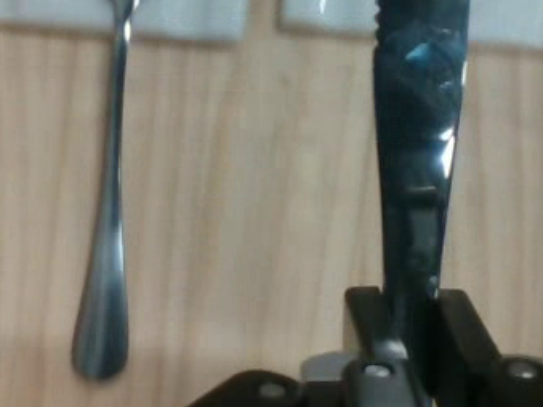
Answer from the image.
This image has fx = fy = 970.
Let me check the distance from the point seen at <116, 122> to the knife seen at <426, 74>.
0.215 meters.
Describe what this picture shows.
A black gripper holds a shiny metal knife over a light wooden surface, with the handle of another metal utensil on the left and pale white items along the top edge.
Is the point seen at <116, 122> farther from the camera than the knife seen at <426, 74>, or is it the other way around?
The point seen at <116, 122>.
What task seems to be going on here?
The gripper seems to be picking up or placing cutlery on a table.
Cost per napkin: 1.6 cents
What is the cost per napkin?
1.6 cents
